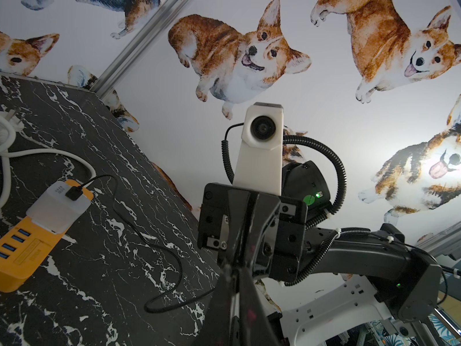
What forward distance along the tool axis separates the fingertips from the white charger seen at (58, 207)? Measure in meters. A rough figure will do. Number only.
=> 0.14
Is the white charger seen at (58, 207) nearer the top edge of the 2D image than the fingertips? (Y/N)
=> Y
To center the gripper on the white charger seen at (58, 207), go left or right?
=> left
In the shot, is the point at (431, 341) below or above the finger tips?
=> below
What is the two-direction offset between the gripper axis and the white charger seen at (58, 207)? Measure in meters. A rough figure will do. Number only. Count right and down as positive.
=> -0.23, 0.07
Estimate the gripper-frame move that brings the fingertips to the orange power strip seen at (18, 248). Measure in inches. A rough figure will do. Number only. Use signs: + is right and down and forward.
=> -10, 4, 4
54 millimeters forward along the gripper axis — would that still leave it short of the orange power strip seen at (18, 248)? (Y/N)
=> Y
